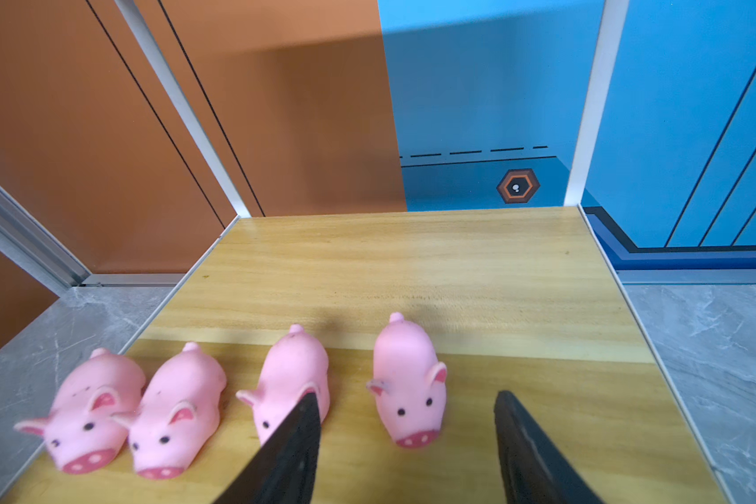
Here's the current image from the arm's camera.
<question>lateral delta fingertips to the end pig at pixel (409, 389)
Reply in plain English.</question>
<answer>The left/right gap between the gripper fingers and the end pig at pixel (409, 389) measures 0.1 inches right.</answer>
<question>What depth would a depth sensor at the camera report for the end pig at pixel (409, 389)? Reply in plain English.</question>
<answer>The camera sees the end pig at pixel (409, 389) at a depth of 4.6 inches.</answer>
